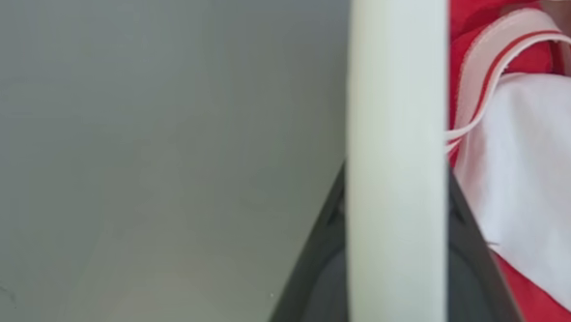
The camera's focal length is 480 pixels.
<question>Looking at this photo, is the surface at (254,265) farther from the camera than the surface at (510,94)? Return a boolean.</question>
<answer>true</answer>
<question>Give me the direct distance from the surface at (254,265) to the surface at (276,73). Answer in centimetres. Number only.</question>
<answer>9.2</answer>
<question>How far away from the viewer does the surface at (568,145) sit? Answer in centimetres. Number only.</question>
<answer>15.0</answer>
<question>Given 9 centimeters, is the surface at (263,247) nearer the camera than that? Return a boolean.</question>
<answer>false</answer>
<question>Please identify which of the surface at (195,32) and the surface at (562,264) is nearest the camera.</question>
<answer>surface at (562,264)</answer>
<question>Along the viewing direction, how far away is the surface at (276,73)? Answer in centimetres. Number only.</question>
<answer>22.9</answer>
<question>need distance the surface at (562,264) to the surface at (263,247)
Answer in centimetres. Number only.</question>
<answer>13.1</answer>
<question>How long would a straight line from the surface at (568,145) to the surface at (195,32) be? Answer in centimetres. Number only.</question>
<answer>17.0</answer>
